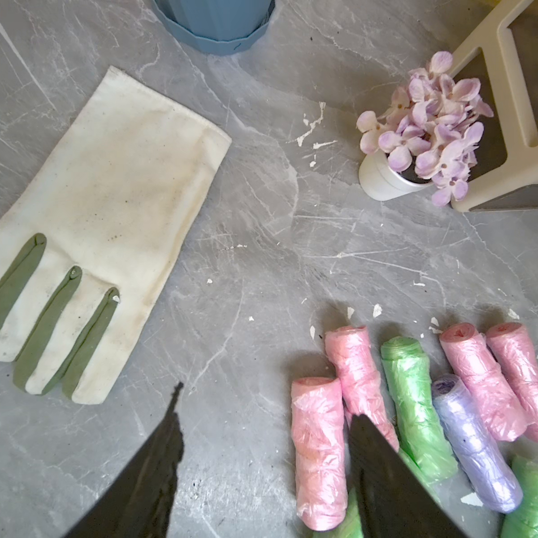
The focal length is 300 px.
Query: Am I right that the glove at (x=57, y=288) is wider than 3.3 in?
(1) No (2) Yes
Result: 2
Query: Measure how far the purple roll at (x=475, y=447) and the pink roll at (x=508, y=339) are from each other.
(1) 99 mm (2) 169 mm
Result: 1
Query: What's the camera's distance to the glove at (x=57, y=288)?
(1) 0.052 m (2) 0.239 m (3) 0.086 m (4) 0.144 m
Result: 2
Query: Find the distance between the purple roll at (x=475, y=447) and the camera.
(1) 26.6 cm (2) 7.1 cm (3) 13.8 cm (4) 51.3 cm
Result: 1
